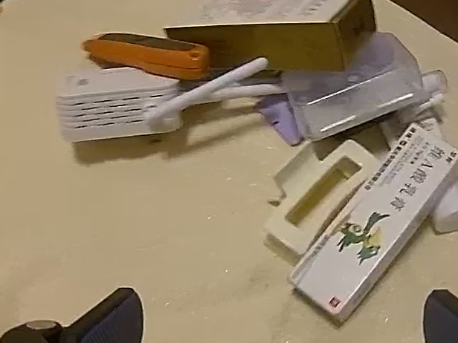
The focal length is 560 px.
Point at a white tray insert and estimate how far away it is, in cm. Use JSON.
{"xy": [318, 200], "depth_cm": 34.7}
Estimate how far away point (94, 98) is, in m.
0.355
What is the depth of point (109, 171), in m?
0.386
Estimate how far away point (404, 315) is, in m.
0.332
